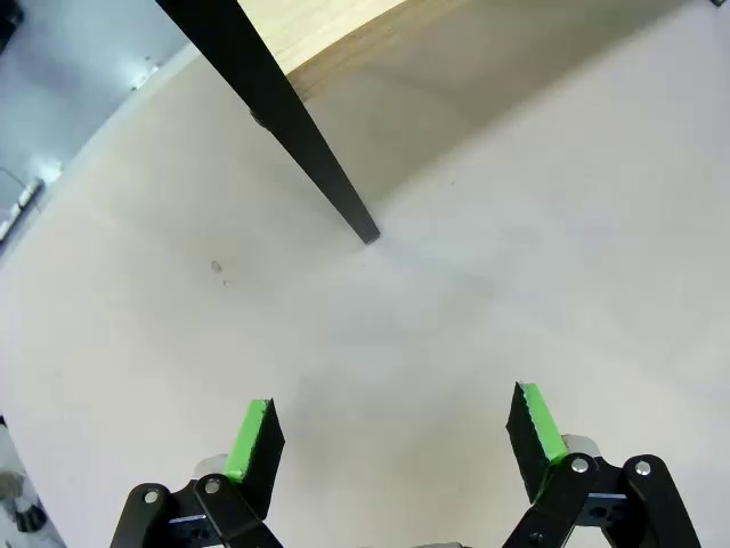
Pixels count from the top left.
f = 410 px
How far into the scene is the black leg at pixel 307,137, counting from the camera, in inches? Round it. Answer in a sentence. The depth of the black leg at pixel 307,137 is 4 inches.
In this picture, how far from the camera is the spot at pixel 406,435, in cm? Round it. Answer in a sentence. From where the picture was taken, the spot at pixel 406,435 is about 23 centimetres away.
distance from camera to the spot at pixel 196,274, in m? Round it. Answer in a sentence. Measured from the camera, the spot at pixel 196,274 is 0.26 metres away.
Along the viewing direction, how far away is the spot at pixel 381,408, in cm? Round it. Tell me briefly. The spot at pixel 381,408 sits 23 centimetres from the camera.
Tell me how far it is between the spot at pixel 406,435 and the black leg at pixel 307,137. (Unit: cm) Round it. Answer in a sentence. The Euclidean distance from the spot at pixel 406,435 to the black leg at pixel 307,137 measures 18 centimetres.
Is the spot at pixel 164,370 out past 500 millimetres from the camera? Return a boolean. False
